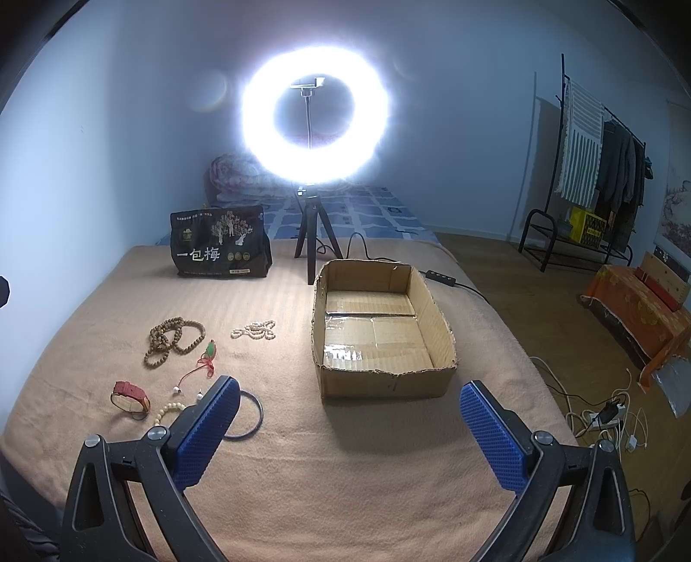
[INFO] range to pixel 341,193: 129.1 cm
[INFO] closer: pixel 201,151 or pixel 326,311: pixel 326,311
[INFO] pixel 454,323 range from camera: 45.4 cm
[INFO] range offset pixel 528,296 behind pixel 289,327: 80.3 cm
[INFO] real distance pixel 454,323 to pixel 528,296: 112.1 cm
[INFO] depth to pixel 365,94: 37.2 cm
